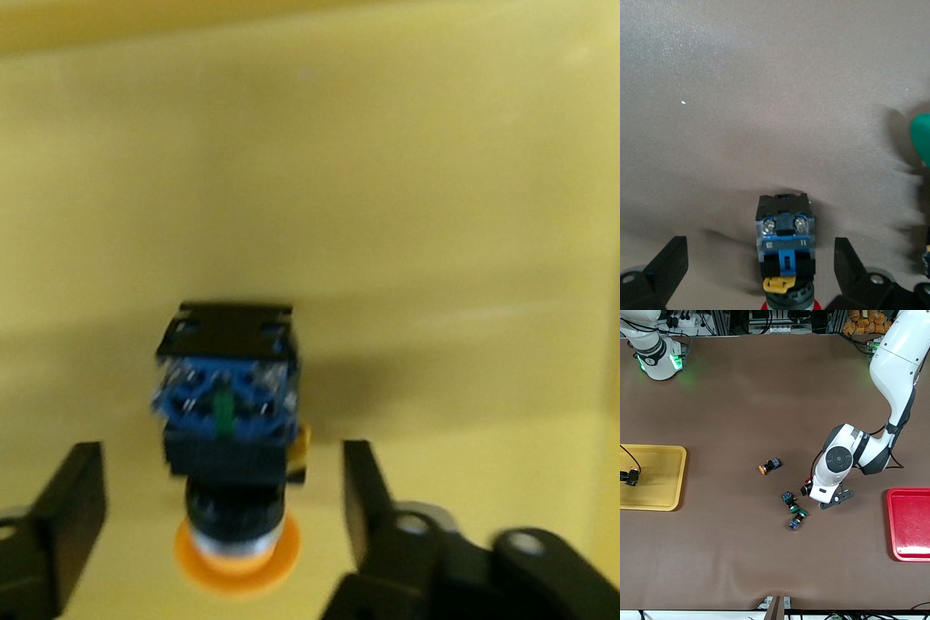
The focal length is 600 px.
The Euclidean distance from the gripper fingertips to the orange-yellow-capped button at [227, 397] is 3 cm.
